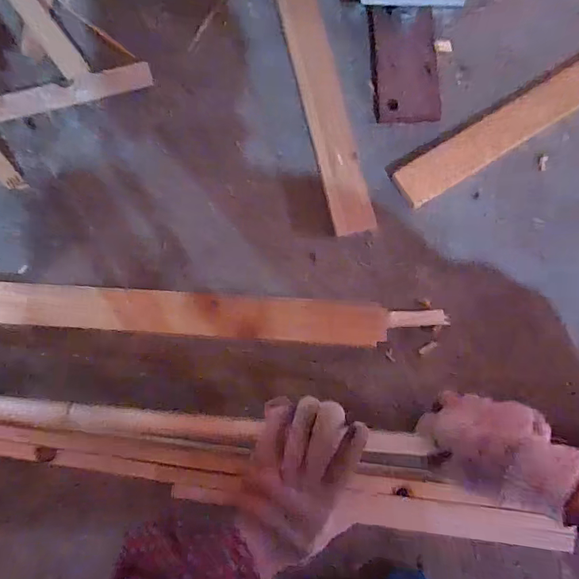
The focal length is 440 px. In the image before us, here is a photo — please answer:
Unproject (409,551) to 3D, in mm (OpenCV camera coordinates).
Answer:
(128, 282, 463)

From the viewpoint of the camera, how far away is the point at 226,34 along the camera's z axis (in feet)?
1.89

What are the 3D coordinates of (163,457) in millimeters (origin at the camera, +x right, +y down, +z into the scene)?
(-133, 176, 445)

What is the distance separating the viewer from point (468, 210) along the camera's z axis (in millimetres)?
528

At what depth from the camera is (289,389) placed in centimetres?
48.1

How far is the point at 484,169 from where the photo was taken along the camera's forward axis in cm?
52.9

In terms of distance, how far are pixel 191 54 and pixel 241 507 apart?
54.5cm

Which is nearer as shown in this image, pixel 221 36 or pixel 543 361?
pixel 543 361

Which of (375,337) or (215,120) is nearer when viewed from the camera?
(375,337)

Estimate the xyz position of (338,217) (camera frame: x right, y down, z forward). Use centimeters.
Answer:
(5.8, -8.5, 52.4)

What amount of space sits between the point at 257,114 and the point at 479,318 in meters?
0.37

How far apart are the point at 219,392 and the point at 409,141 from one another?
37.1 cm

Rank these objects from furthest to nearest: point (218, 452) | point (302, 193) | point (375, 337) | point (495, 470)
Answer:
point (302, 193), point (375, 337), point (218, 452), point (495, 470)

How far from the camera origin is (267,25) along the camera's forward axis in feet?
1.88

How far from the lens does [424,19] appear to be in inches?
21.75

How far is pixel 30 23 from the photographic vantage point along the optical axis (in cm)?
53.8

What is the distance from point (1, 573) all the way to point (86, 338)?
28.2cm

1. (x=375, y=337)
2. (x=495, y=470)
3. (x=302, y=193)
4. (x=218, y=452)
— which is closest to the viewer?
(x=495, y=470)

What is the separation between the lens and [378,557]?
46.5cm

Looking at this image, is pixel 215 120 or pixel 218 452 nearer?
pixel 218 452

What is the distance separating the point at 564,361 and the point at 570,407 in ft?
0.18

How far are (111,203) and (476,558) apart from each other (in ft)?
1.92

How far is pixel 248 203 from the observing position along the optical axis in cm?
53.8
